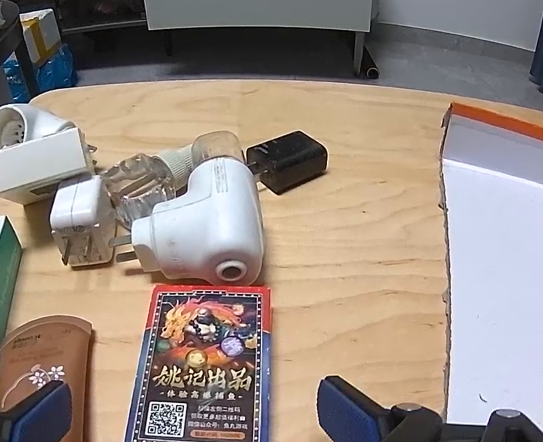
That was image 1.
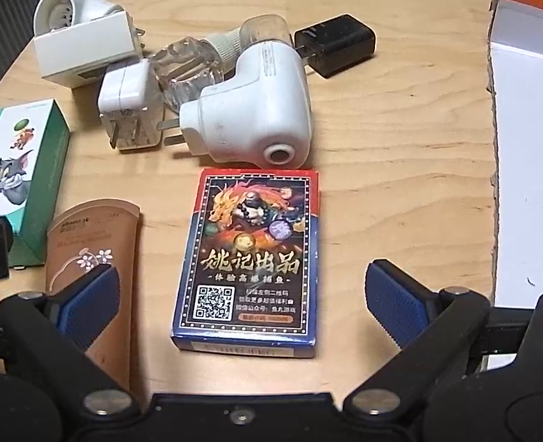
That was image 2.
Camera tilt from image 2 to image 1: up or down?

Up.

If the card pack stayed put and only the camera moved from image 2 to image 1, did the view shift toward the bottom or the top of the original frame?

The top.

